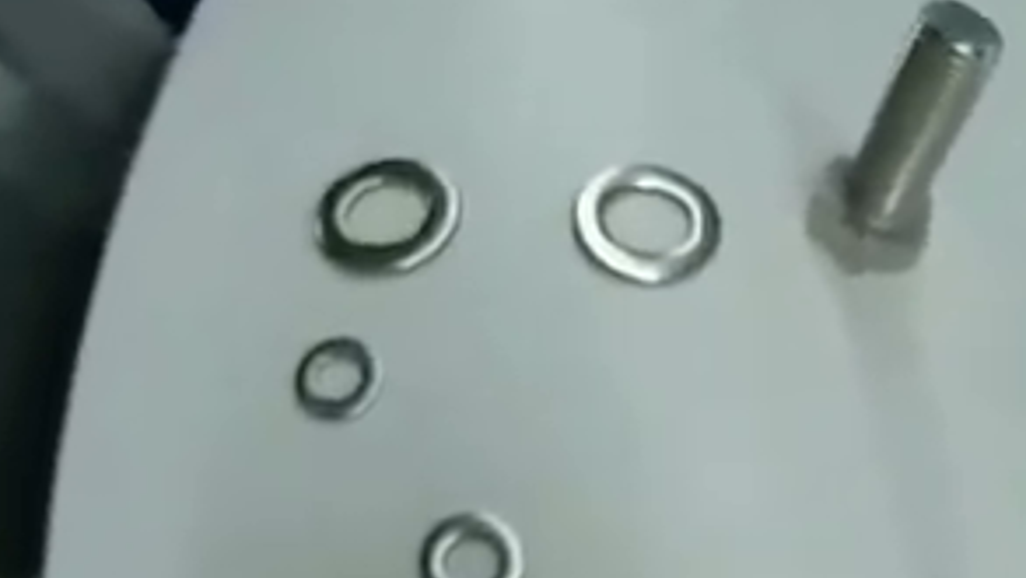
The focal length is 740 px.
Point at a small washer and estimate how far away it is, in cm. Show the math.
Location: (677, 264)
Edge pixels: (576, 225), (719, 225)
Apparent span = 719 - 576 = 143 px
Physical span ~ 3.5 cm
Distance = focal length * physical span / apparent span = 740 * 3.5 / 143 = 18.1 cm
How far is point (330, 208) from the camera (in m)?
0.178
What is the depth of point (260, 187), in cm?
18.3
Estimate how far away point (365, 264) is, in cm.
16.9
